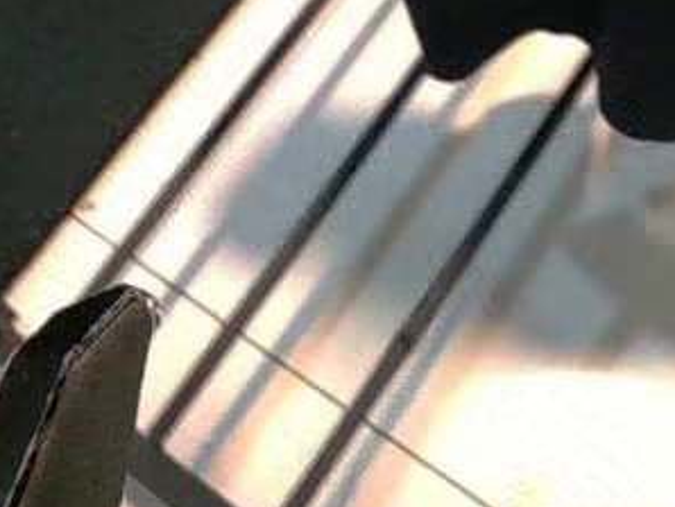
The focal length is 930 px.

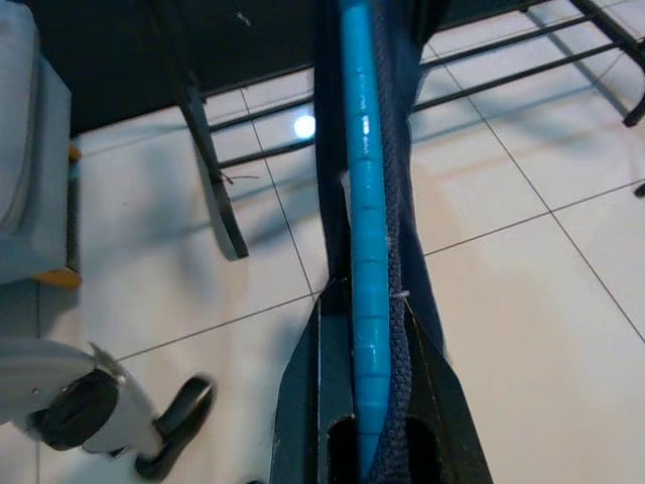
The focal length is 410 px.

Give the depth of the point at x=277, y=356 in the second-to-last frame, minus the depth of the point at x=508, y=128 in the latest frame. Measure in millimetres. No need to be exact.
-240
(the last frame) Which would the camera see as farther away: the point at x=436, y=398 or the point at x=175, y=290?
point at x=175, y=290
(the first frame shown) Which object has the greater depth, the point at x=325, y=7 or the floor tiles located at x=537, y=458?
point at x=325, y=7
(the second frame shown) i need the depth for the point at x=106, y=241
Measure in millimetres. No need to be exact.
916
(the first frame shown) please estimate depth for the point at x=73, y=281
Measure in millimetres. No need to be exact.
817
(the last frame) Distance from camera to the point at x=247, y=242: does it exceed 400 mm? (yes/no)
yes
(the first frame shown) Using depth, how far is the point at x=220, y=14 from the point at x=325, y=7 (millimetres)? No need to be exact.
100
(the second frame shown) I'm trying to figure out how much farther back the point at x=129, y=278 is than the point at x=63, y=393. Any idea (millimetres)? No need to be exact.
491
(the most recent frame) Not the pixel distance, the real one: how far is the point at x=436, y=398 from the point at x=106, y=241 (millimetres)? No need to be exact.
988
